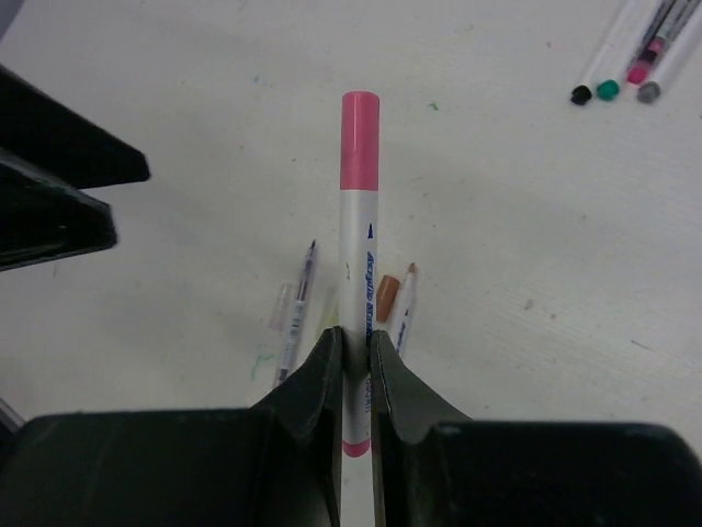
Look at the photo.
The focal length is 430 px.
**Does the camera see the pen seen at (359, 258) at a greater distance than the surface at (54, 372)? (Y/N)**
N

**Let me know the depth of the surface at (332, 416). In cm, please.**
7.6

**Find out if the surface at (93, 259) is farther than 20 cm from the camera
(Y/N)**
Y

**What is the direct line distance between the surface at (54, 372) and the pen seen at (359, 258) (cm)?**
35.6

